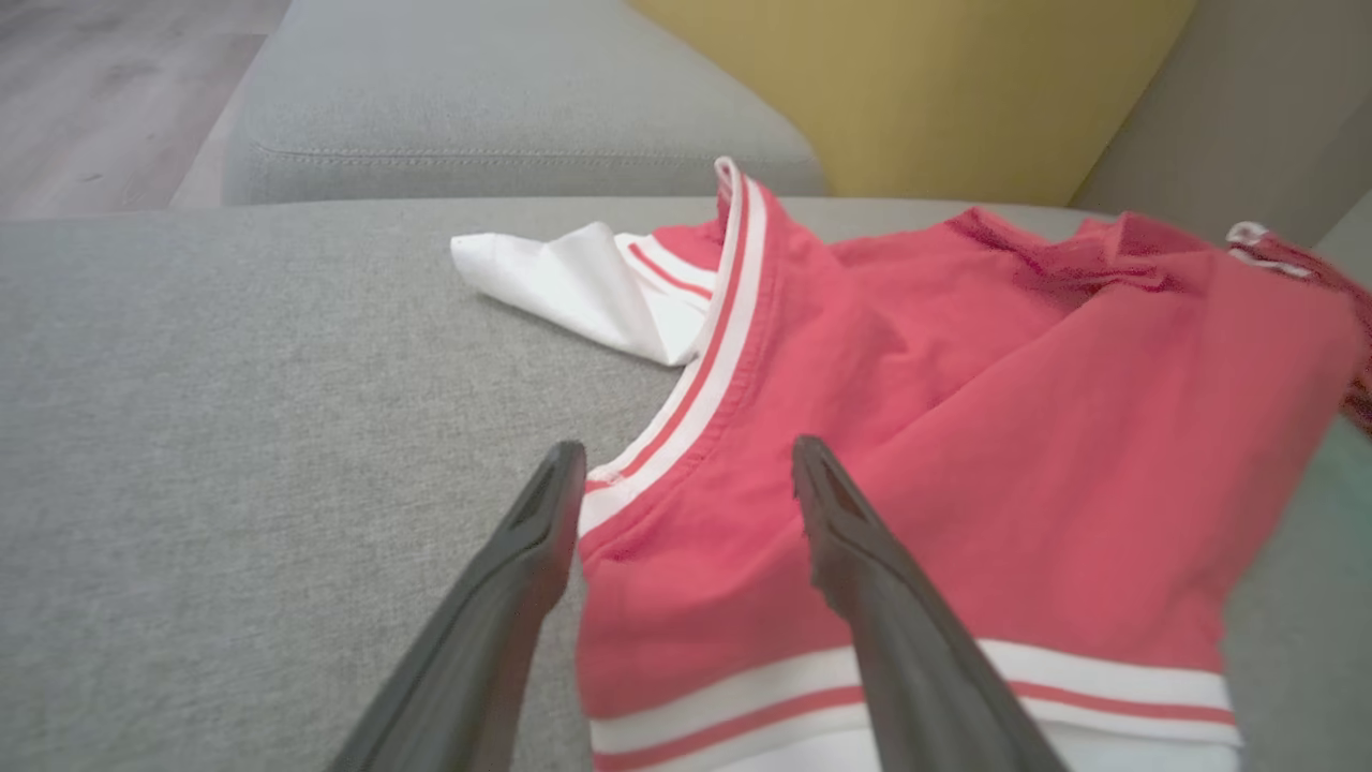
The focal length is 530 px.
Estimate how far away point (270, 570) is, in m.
0.118
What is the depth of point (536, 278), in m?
0.189
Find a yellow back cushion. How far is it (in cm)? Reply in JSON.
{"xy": [955, 98], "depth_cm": 48.9}
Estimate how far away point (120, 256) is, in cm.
19.7
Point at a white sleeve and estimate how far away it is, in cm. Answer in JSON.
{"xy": [587, 280], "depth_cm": 18.8}
